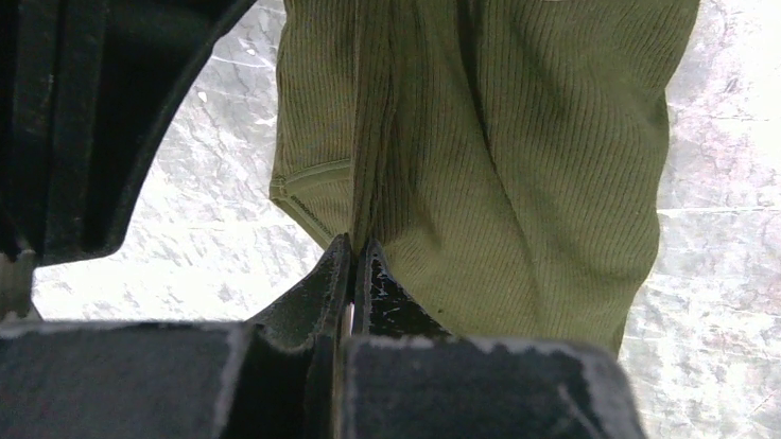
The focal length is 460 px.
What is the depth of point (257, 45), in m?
0.189
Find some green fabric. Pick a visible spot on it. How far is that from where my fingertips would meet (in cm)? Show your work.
Where the fingertips would meet: pixel (360, 247), depth ≈ 14.9 cm
Green fabric: pixel (472, 116), depth ≈ 16.4 cm
Forward = object depth − fingertip depth = 16.4 − 14.9 = 1.5 cm
Right of the fingertips ≈ 3.9 cm
Down from the fingertips ≈ -4.5 cm
Straight-line distance = √(forward² + right² + down²) = √(1.5² + 3.9² + (-4.5)²) = 6.1 cm
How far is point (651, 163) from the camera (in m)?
0.152
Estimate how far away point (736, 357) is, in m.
0.198
